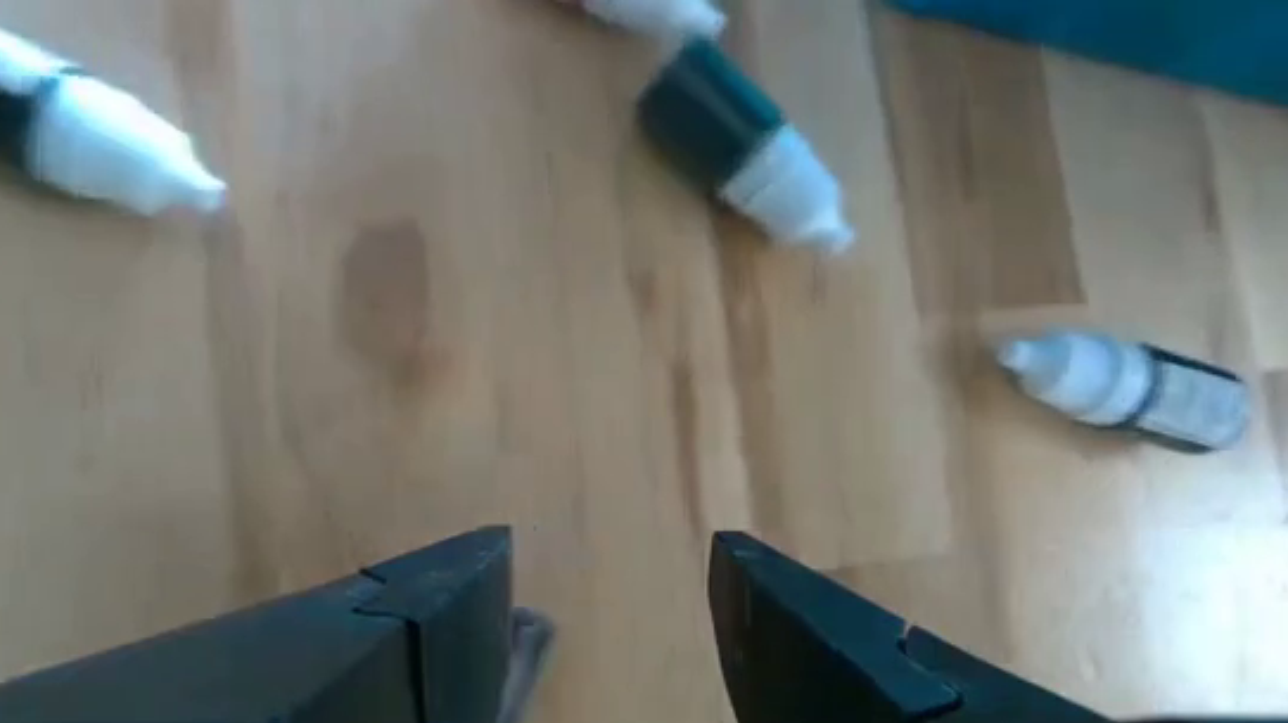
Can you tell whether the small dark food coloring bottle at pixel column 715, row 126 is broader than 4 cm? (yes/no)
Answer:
no
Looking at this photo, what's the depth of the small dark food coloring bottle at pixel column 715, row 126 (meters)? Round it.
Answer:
about 0.14 m
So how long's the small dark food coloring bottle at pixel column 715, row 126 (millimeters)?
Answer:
about 48 mm
